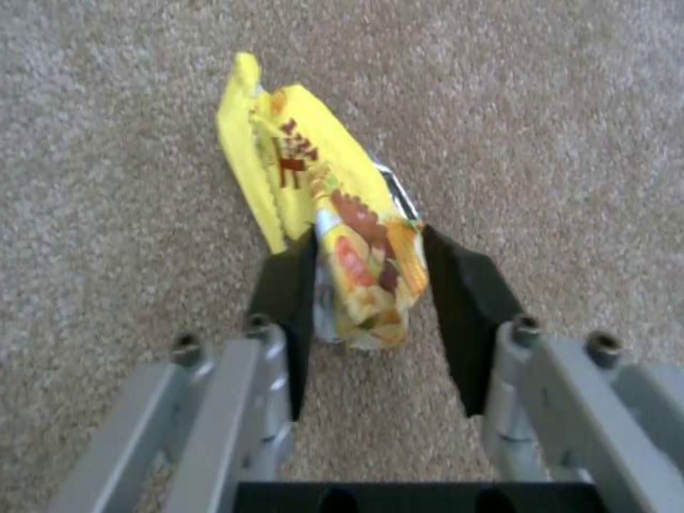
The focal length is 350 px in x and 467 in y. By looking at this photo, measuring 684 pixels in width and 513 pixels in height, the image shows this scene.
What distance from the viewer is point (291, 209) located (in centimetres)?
13.9

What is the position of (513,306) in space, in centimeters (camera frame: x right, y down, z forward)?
(4.5, 1.0, 9.1)

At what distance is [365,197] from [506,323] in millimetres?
68

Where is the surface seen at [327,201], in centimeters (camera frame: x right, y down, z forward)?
(-0.6, -1.6, 13.2)

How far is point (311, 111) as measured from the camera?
14.3cm

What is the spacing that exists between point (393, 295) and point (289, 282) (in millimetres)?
47

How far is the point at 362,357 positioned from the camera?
0.527 feet

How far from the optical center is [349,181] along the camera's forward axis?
0.138 metres

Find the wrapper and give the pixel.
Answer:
[335, 235]

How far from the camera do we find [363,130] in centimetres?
17.0

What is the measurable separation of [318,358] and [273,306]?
2.78 inches

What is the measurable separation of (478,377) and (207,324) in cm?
10.7

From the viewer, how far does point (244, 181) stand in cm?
14.5

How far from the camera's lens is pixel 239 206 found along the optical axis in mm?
150

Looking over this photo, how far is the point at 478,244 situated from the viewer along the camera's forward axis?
181mm
